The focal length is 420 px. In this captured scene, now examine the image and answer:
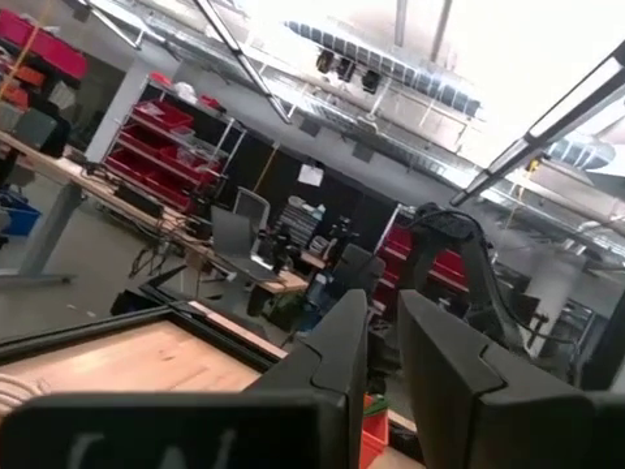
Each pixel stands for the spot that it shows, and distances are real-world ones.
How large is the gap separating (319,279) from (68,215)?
1.865 meters

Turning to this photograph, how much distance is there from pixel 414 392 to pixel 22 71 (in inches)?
121.40

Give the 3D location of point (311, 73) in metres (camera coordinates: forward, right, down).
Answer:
(4.455, 0.001, -1.690)

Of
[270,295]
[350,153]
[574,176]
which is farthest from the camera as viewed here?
[350,153]

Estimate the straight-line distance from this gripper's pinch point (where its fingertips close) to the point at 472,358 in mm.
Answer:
42

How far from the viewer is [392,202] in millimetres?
4786

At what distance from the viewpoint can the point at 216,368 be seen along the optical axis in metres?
0.719

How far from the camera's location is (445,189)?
188.43 inches

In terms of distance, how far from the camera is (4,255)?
10.030ft

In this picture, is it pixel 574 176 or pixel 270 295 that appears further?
pixel 574 176

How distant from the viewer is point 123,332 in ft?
2.220

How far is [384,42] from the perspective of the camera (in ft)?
12.166

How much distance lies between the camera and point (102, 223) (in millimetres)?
4927

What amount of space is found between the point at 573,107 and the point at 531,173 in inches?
85.33

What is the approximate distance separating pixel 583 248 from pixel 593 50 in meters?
2.558

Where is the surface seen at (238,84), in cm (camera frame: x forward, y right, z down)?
(510.4, -86.4, -178.7)

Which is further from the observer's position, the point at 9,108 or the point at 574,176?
the point at 574,176

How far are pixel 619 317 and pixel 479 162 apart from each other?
3953 mm

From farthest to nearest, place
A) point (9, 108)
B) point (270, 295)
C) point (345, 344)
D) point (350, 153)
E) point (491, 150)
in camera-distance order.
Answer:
point (350, 153), point (491, 150), point (9, 108), point (270, 295), point (345, 344)

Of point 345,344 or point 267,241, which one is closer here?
point 345,344

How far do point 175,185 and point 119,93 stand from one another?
1.238m

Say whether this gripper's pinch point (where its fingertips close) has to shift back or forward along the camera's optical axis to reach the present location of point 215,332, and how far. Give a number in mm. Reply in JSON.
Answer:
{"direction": "forward", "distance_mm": 722}

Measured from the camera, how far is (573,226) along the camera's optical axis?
4369 mm

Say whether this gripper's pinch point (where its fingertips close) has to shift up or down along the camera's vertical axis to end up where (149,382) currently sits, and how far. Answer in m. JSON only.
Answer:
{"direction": "down", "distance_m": 0.176}

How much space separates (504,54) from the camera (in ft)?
10.545

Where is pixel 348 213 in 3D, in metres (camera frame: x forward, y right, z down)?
(4.789, 0.415, -0.243)

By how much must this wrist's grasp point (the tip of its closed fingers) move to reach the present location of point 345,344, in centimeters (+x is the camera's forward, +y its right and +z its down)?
(-3.5, -1.3, -0.1)
